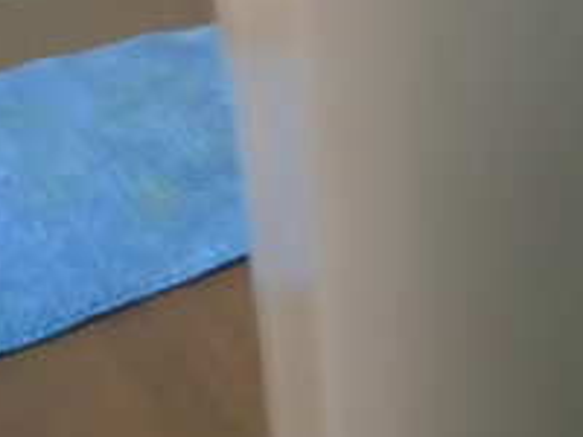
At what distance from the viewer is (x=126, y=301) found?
1.312 feet

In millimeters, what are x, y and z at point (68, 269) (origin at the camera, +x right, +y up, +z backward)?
(-89, -20, -429)

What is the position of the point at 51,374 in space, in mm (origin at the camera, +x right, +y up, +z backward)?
(-82, -55, -371)

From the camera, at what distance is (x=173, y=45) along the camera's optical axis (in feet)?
2.176

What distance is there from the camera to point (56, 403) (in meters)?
0.356

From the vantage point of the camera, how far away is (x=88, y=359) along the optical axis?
376 mm

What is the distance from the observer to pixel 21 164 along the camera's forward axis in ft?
1.731

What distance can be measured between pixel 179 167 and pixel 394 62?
45.6cm

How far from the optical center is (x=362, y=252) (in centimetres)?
4.8

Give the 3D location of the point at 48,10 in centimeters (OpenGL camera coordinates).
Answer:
(-18.1, 16.1, -78.0)

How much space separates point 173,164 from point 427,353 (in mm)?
458

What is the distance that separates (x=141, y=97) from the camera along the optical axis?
23.05 inches

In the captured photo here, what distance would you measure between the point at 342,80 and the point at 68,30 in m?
0.711

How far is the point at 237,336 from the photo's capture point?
372 mm

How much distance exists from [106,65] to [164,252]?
253 millimetres

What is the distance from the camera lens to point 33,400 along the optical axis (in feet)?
1.180

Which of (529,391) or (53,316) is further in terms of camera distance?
(53,316)

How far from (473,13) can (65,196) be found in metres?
0.459
